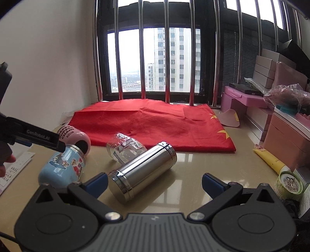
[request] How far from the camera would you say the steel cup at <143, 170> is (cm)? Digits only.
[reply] 25.4
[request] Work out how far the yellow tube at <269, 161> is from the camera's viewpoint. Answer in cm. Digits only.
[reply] 30.4
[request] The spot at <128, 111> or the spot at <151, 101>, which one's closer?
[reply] spot at <128, 111>
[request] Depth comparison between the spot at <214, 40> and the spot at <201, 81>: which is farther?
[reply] spot at <201, 81>
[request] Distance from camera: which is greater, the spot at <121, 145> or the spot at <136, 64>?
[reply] spot at <136, 64>
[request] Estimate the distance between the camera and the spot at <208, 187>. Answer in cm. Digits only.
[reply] 11.3
